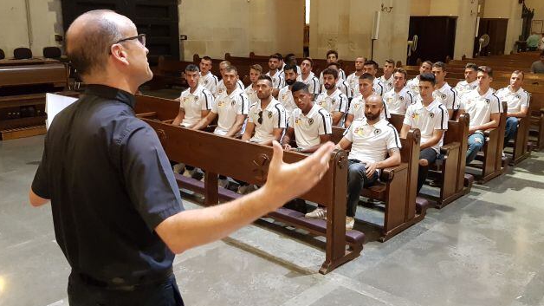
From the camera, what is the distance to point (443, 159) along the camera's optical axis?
16.9ft

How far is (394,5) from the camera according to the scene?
43.9 feet

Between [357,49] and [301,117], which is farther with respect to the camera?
[357,49]

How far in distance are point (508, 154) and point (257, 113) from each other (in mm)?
3959

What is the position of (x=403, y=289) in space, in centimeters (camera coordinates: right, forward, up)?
(94, 355, -97)

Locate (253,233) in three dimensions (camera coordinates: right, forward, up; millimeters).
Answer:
(-168, 4540, -728)

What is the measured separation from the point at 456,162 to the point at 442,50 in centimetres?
1113

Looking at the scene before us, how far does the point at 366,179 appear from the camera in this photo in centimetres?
444

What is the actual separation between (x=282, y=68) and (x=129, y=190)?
8.65m

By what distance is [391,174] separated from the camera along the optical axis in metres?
4.29

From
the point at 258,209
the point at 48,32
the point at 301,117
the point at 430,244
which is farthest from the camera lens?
the point at 48,32

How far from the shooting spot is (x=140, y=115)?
22.4ft

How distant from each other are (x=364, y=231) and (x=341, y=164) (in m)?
1.15

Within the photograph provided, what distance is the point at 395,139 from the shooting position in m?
4.62

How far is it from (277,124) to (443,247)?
7.17ft

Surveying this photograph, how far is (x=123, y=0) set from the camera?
12.7m

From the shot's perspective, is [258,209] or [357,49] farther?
[357,49]

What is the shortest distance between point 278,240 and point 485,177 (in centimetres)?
307

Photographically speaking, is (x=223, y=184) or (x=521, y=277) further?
(x=223, y=184)

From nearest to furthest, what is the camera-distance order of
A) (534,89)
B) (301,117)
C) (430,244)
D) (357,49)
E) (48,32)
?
(430,244), (301,117), (534,89), (48,32), (357,49)

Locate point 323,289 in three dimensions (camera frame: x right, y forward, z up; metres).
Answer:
(0.36, 3.54, -0.97)

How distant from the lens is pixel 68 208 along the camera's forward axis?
1457 mm

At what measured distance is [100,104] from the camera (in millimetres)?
1398
